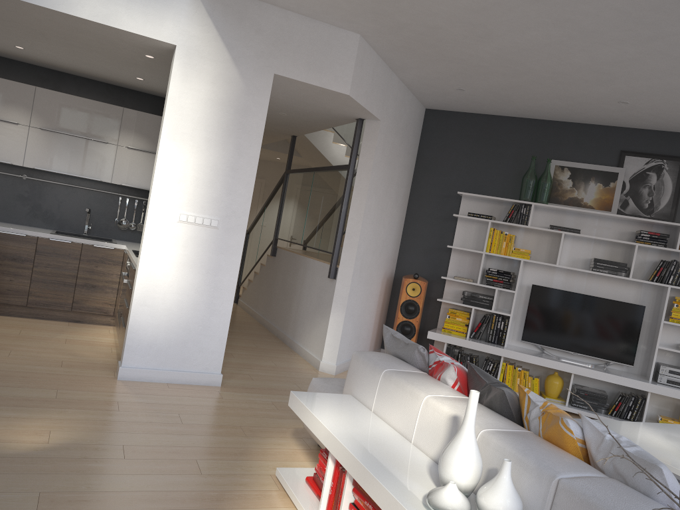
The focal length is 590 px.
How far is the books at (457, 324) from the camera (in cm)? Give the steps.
Edges: (444, 323), (468, 326)
True size ≈ 26.5 cm
Size in the image = √((468 - 444)² + (326 - 323)²) = 24 px
Distance = focal length · true size / size in the image = 590 · 26.5 / 24 = 651.5 cm
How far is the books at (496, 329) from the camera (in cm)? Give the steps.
Edges: (500, 314), (492, 343)
True size ≈ 33.1 cm
Size in the image = √((500 - 492)² + (343 - 314)²) = 30 px
Distance = focal length · true size / size in the image = 590 · 33.1 / 30 = 651.0 cm
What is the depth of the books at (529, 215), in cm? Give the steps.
Edges: (530, 205), (526, 226)
True size ≈ 22.6 cm
Size in the image = √((530 - 526)² + (226 - 205)²) = 21 px
Distance = focal length · true size / size in the image = 590 · 22.6 / 21 = 635.0 cm
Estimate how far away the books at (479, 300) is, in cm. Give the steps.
Edges: (461, 297), (492, 303)
True size ≈ 35.3 cm
Size in the image = √((492 - 461)² + (303 - 297)²) = 32 px
Distance = focal length · true size / size in the image = 590 · 35.3 / 32 = 650.8 cm
